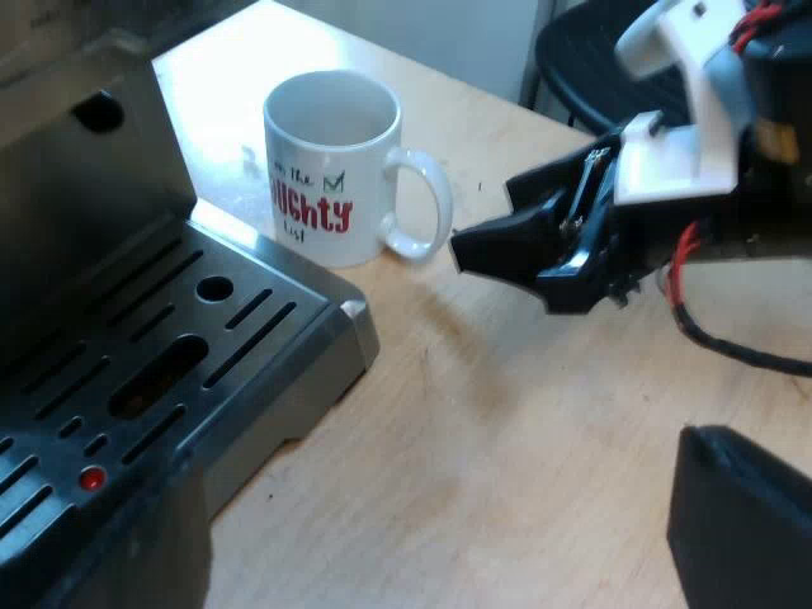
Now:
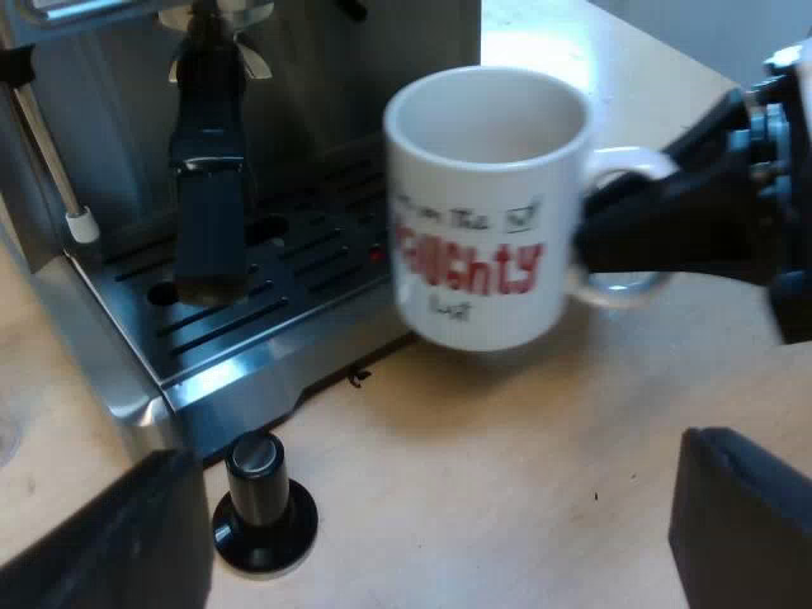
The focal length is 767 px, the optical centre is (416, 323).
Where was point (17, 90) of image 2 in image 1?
out of view
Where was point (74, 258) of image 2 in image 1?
out of view
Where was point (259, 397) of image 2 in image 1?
out of view
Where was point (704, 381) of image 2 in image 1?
[529, 497]
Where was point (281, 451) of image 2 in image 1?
out of view
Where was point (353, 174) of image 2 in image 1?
[41, 358]
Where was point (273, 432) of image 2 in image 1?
out of view
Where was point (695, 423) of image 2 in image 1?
[531, 560]
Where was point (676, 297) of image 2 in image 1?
[478, 391]
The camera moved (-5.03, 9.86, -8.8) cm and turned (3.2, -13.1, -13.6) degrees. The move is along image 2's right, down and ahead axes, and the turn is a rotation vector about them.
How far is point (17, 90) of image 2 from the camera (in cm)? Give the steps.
Same point in image 1: out of view, so can't triangulate
Depth ≈ 33.2 cm
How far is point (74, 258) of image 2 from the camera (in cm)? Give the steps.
Same point in image 1: out of view, so can't triangulate
Depth ≈ 40.8 cm
